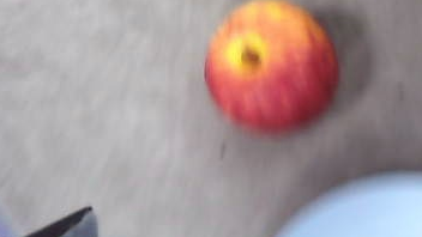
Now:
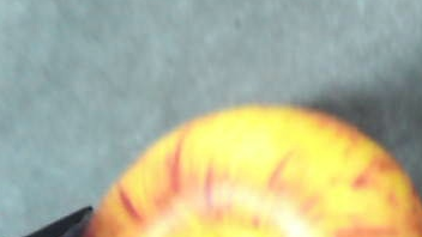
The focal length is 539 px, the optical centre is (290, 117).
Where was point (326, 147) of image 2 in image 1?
[273, 10]
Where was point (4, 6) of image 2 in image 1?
[168, 7]
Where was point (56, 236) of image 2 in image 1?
on the gripper
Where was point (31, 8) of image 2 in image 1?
[179, 5]
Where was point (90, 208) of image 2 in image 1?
on the gripper
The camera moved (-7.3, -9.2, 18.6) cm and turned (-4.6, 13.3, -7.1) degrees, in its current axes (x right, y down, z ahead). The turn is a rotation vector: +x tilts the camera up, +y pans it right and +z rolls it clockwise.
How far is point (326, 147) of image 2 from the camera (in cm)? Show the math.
Match in image 1: (273, 10)
Lens distortion: small
Without the rotation = (273, 10) rotated by (4.6, -13.3, 7.1) degrees = (160, -50)
Disparity in y = -50 − 147 = -197 px
Pixels from centre = -50 − 117 = -167 px
Depth = (focal length × move down − pixels from centre × move ahead) / disparity = (539 × (-9.2) − (-167) × 18.6) / (-197) = (-4958.8 − (-3106.2)) / (-197) = -1852.6 / (-197) = 9.4 cm
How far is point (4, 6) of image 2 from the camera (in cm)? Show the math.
Match in image 1: (168, 7)
Lens distortion: small
Without the rotation = (168, 7) rotated by (4.6, -13.3, 7.1) degrees = (42, -74)
Disparity in y = -74 − 6 = -80 px
Pixels from centre = -74 − 117 = -191 px
Depth = (focal length × move down − pixels from centre × move ahead) / disparity = (539 × (-9.2) − (-191) × 18.6) / (-80) = (-4958.8 − (-3552.6)) / (-80) = -1406.2 / (-80) = 17.6 cm
